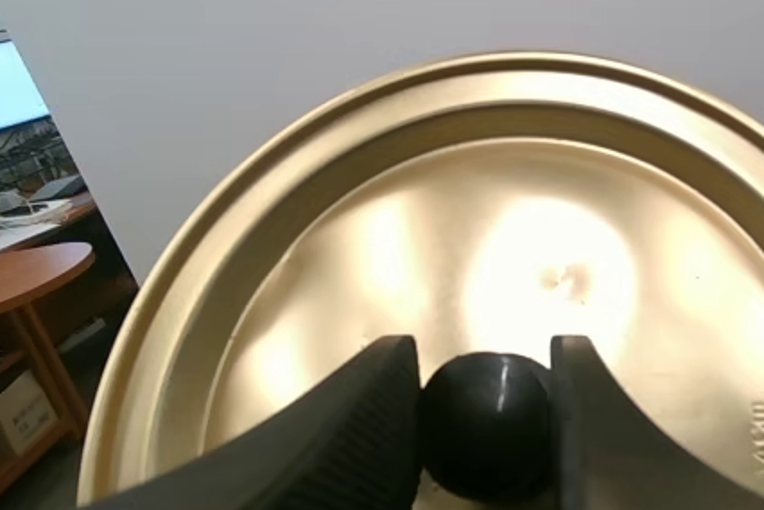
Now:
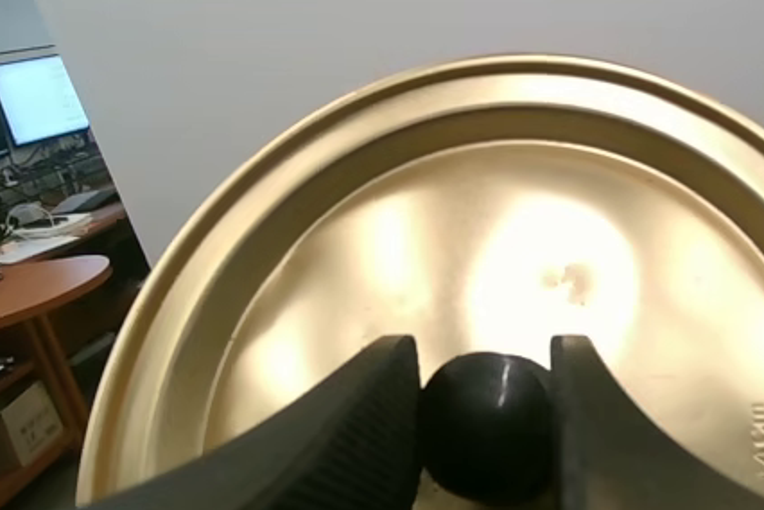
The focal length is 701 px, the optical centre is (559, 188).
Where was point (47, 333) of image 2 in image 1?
[33, 321]
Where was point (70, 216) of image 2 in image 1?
[50, 202]
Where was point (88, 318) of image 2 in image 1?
[75, 304]
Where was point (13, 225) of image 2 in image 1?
out of view
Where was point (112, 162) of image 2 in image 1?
[78, 152]
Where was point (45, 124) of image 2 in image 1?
[17, 110]
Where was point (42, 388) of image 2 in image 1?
[31, 377]
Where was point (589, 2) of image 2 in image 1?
out of view
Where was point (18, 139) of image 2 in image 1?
out of view
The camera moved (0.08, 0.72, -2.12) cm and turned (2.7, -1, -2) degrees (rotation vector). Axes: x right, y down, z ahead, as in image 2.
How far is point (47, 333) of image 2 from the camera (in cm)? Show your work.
Same point in image 1: (33, 321)
Lens distortion: too large to triangulate
Depth by eye ≈ 224.2 cm
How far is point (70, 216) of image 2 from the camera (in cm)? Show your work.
Same point in image 1: (50, 202)
Lens distortion: too large to triangulate
Depth by eye ≈ 264.4 cm
